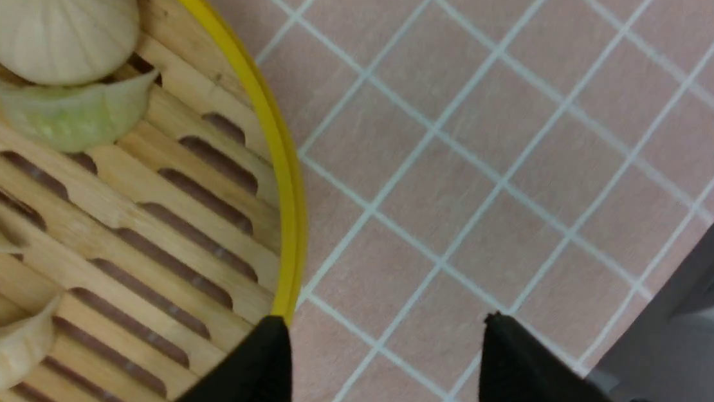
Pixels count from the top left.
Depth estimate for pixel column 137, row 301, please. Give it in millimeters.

216 mm.

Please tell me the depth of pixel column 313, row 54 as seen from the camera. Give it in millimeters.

247 mm.

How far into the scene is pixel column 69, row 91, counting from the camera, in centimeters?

20 cm.

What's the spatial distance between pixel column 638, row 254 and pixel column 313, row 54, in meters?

0.17 m.

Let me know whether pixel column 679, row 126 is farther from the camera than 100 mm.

Yep.

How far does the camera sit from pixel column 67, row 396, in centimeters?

21 cm.

